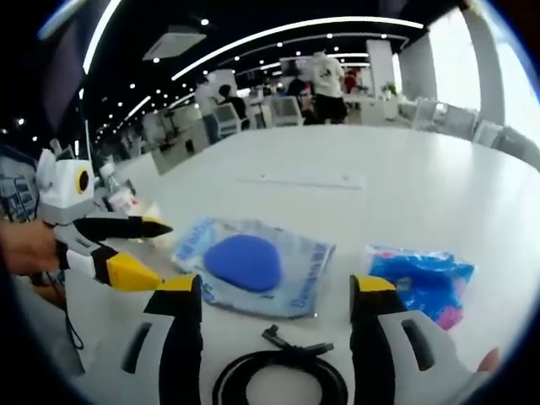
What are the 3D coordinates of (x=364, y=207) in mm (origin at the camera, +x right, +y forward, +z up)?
(150, 267, -15)

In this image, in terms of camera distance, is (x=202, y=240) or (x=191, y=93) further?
(x=191, y=93)

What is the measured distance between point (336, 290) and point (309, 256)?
54 mm

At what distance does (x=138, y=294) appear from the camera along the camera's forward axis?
18.7cm

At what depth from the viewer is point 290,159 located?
1.651ft

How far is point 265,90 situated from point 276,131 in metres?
2.877

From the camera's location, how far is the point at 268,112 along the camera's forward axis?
3.366m

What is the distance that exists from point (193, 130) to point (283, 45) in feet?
12.082

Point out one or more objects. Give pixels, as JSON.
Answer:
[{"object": "coiled black cable", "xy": [283, 380]}, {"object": "blue packet", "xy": [422, 283]}, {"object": "bottle", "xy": [117, 199]}]

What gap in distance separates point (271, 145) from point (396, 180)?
475mm

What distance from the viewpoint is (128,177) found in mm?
1443

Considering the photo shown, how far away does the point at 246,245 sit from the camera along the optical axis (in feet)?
0.764

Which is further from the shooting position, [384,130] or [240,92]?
[240,92]

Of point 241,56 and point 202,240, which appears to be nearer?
point 202,240

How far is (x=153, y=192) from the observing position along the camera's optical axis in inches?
20.55

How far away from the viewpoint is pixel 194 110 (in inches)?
173.76

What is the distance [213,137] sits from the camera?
3.321 metres

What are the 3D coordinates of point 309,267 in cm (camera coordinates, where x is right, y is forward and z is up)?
(4.0, 18.7, -7.7)
